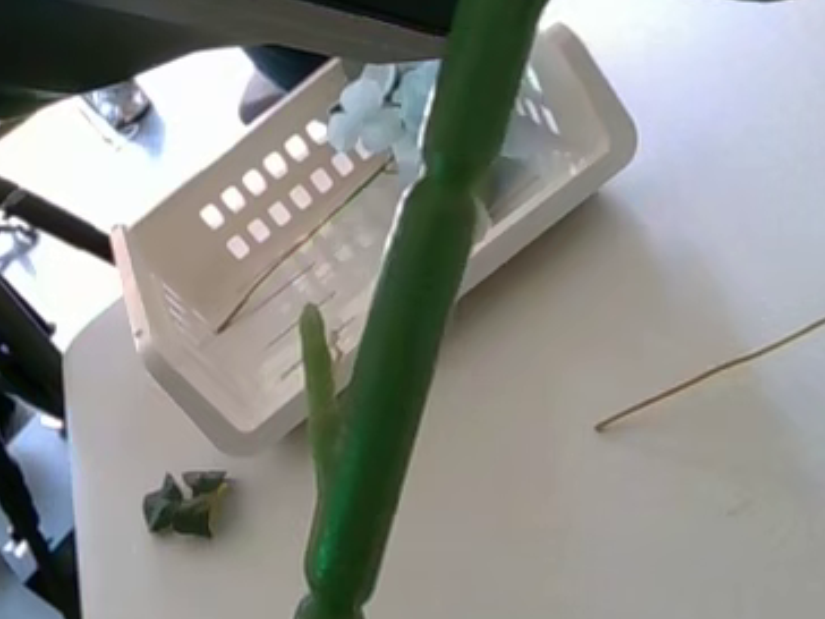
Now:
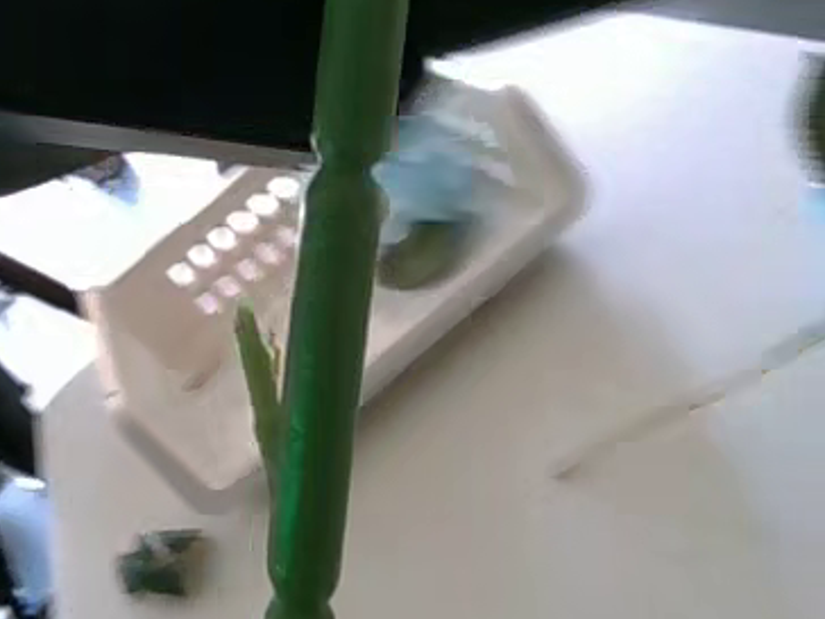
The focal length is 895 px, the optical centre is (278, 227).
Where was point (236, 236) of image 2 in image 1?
[270, 181]
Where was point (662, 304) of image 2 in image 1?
[713, 255]
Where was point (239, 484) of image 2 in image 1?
[269, 424]
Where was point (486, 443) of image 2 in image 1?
[523, 392]
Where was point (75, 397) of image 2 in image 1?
[100, 337]
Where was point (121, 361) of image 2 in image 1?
[147, 301]
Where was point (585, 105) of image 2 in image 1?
[633, 49]
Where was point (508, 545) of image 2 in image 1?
[546, 496]
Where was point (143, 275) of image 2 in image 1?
[172, 215]
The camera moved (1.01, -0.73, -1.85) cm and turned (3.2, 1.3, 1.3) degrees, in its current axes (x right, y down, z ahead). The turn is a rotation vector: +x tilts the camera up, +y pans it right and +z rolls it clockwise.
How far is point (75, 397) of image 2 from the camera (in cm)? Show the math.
In image 1: (100, 337)
Lens distortion: small
Corrected for the turn = (100, 337) rotated by (-3.2, -1.3, -1.3) degrees = (80, 393)
Shift in x = 80 − 75 = 5 px, too small to triangulate
Depth ≈ 95.1 cm
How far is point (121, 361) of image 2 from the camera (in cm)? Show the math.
In image 1: (147, 301)
Lens distortion: small
Corrected for the turn = (147, 301) rotated by (-3.2, -1.3, -1.3) degrees = (128, 355)
Shift in x = 128 − 121 = 7 px, too small to triangulate
Depth ≈ 69.4 cm
